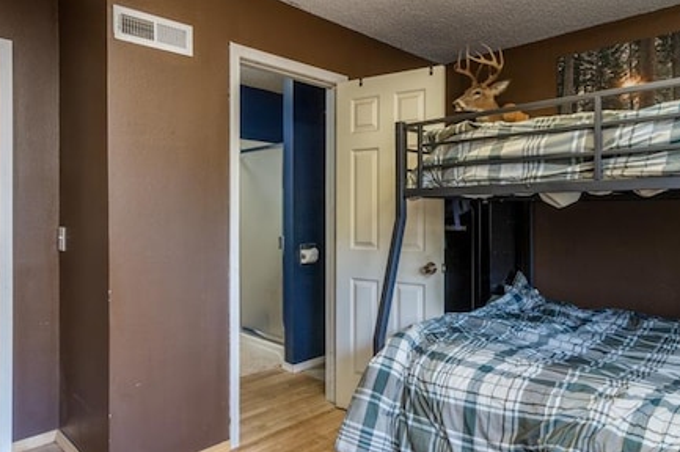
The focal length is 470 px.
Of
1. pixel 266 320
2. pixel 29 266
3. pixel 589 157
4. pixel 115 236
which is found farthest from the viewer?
pixel 266 320

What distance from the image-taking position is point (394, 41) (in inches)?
132

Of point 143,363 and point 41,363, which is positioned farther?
point 41,363

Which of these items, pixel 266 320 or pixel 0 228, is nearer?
pixel 0 228

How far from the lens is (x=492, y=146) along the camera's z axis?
1.97 meters

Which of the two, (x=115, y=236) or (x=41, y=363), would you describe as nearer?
(x=115, y=236)

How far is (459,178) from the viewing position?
211cm

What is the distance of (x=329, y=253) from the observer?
324cm

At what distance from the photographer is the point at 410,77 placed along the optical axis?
9.01ft

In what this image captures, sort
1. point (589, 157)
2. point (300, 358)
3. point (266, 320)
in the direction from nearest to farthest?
point (589, 157)
point (300, 358)
point (266, 320)

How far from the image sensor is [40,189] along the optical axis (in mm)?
2673

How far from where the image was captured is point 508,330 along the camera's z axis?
2241 millimetres

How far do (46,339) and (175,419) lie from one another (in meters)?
0.93

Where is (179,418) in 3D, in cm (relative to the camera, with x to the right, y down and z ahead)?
(-77, 94, 238)

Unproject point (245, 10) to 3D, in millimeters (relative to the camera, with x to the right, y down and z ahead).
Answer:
(-505, -1178, 2612)

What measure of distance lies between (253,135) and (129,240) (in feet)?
6.92

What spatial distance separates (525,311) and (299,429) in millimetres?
1462

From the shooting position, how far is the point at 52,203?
2.71 m

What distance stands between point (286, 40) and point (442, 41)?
1.19 metres

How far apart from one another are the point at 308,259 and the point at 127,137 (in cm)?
192

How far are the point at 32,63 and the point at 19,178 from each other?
0.61 m

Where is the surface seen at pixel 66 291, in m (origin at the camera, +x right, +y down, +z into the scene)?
(-1.43, 0.34, 2.63)

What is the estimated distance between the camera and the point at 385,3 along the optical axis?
108 inches
